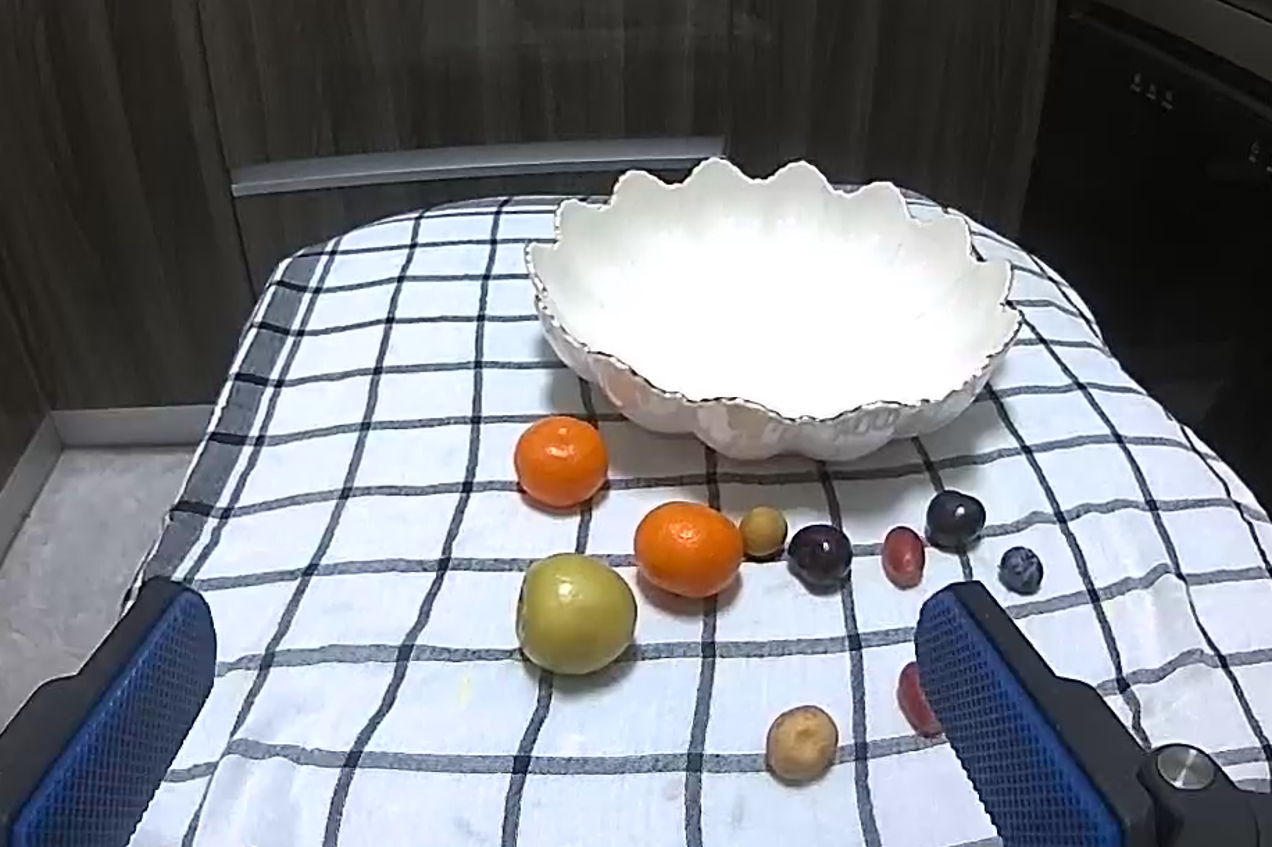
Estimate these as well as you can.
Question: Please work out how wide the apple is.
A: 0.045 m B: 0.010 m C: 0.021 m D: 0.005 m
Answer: A: 0.045 m

